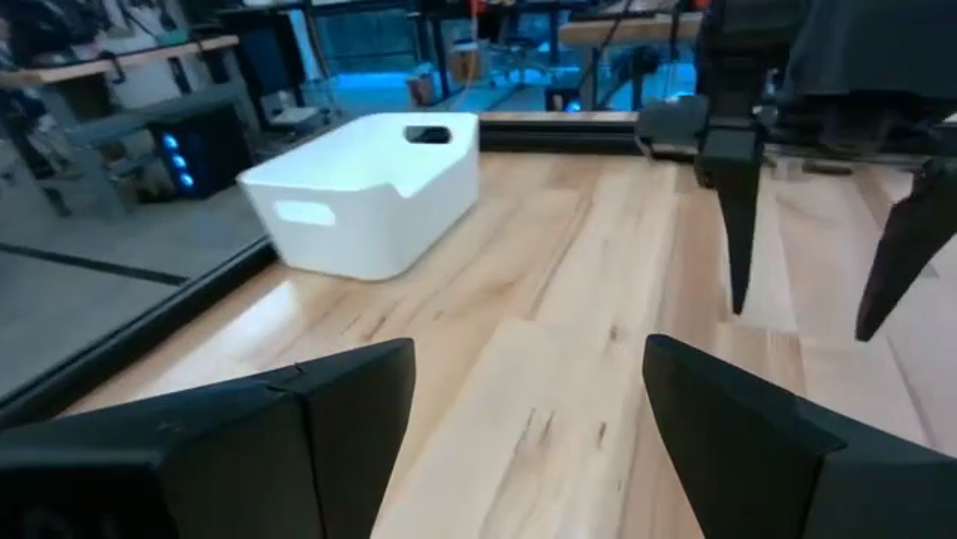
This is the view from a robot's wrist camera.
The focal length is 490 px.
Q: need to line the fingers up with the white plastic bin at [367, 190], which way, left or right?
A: left
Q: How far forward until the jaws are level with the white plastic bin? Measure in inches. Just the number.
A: 9.5
